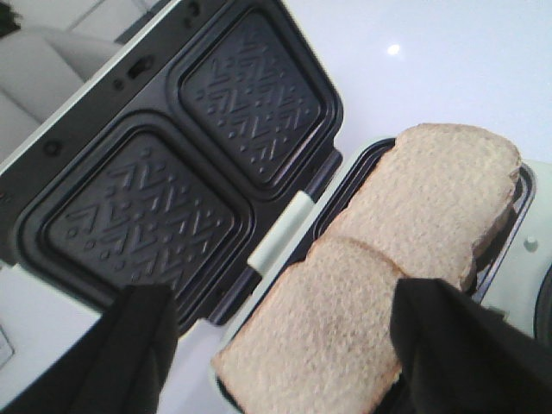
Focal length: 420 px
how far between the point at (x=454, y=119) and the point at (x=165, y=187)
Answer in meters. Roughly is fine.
0.30 meters
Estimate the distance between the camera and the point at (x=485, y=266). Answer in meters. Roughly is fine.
The camera is 0.27 meters from the point at (x=485, y=266).
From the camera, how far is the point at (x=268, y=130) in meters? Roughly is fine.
Roughly 0.33 meters.
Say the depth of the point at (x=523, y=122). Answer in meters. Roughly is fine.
The point at (x=523, y=122) sits about 0.39 meters away.
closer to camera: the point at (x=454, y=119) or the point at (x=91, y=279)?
Going with the point at (x=91, y=279).
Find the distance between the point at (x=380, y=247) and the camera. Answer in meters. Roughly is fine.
Maybe 0.29 meters.
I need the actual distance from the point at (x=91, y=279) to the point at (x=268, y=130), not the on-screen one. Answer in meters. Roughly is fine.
Looks like 0.16 meters.
